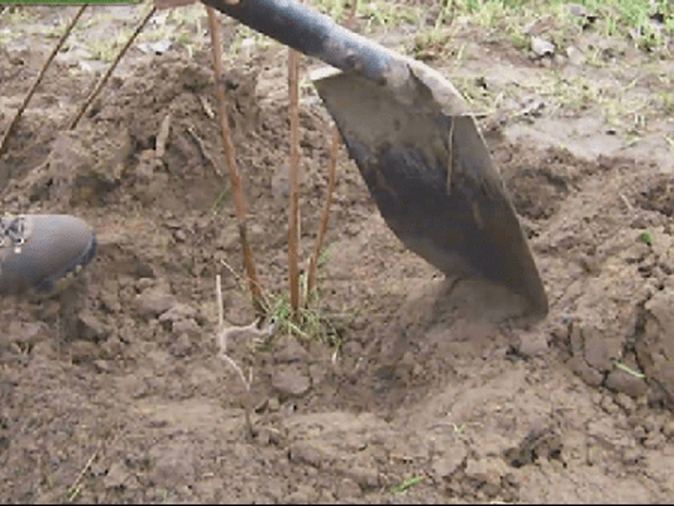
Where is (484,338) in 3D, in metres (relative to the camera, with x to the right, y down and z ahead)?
(0.32, 0.18, 2.19)

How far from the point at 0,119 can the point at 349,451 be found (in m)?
1.77

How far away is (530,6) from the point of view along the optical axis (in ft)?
13.6

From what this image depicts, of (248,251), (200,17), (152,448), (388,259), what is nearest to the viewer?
(152,448)

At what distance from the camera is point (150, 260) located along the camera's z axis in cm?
254

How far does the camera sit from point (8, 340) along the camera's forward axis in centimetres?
214

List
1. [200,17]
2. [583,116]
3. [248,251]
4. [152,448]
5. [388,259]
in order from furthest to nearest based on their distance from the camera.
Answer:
[200,17] > [583,116] > [388,259] > [248,251] > [152,448]

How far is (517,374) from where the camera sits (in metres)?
2.07

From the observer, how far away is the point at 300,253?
8.79 feet

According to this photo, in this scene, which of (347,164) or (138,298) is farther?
(347,164)

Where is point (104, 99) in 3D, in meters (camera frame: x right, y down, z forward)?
(-0.69, -0.46, 3.00)

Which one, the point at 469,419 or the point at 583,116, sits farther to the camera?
the point at 583,116

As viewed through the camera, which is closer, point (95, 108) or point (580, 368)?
point (580, 368)

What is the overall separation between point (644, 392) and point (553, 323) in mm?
234

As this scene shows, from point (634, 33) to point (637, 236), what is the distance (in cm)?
185

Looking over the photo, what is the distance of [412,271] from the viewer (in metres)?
2.53

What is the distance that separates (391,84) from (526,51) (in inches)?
76.9

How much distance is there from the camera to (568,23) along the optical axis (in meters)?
3.96

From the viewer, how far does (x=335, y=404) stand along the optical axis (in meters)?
2.17

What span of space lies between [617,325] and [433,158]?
513 millimetres

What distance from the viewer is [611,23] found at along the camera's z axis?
395 centimetres

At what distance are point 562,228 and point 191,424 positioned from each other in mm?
1088

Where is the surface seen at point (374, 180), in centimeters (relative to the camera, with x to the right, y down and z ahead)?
(8, -16, 225)
